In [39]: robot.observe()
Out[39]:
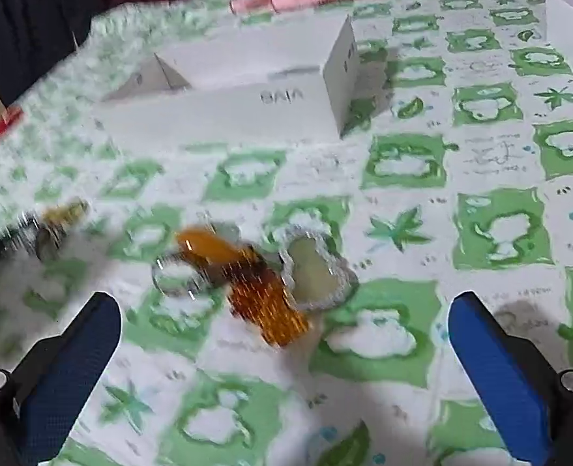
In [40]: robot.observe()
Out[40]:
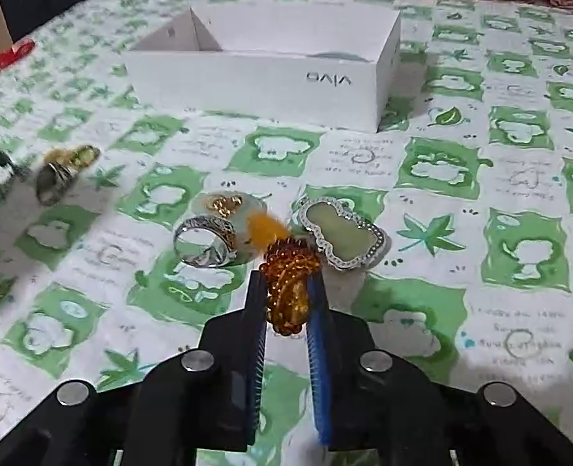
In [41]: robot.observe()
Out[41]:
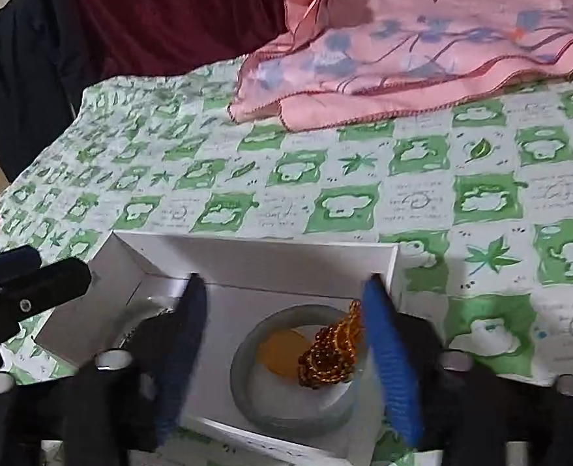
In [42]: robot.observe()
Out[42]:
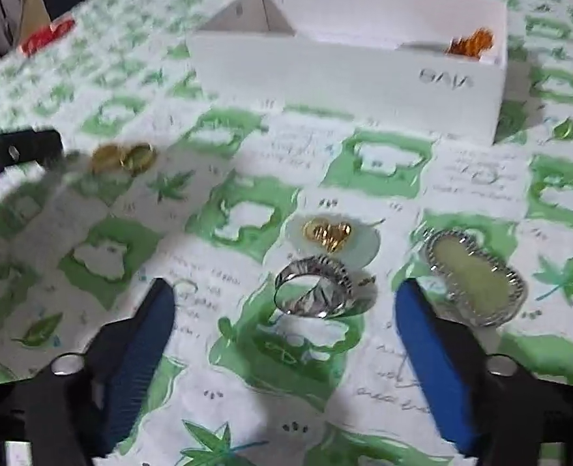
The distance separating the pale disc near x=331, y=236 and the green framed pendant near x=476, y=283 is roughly 6.0 cm.
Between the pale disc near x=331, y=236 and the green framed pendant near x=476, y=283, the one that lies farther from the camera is the pale disc.
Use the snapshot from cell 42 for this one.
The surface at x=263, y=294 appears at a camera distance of 15.3 cm.
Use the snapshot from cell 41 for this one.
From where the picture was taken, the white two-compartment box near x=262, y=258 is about 20.9 cm away.
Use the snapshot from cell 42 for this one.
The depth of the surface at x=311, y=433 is 11.7 cm.
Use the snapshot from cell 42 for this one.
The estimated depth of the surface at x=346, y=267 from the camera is 15.4 cm.
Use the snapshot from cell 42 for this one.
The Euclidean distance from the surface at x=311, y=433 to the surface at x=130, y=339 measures 6.7 cm.
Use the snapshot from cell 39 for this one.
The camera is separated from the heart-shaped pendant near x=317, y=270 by 17.2 cm.
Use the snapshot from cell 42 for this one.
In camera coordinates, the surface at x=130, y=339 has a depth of 8.5 cm.
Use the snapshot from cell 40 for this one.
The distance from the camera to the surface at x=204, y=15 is 31.0 cm.
